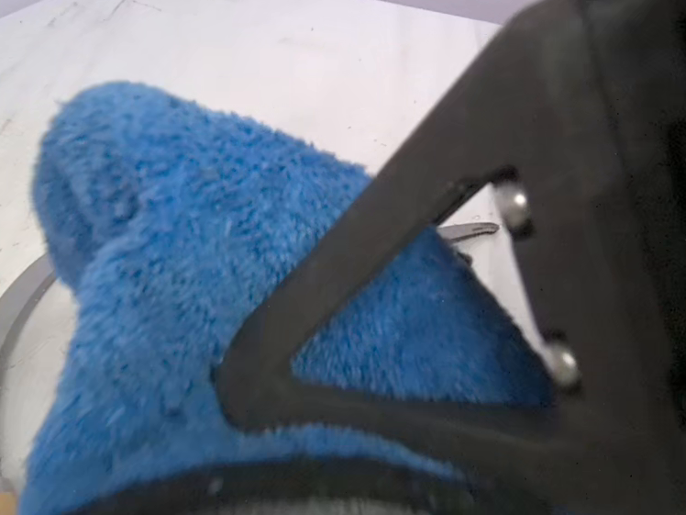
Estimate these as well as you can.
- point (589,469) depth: 0.082 m.
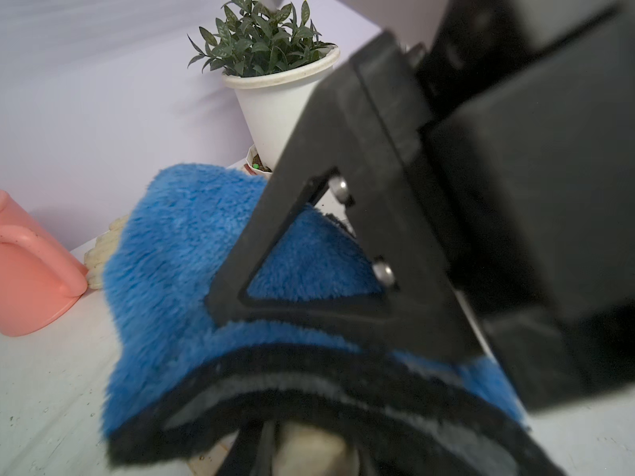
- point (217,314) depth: 0.090 m.
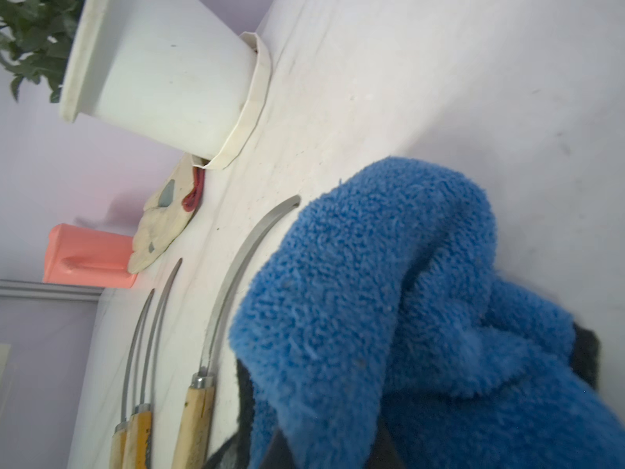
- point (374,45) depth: 0.178 m.
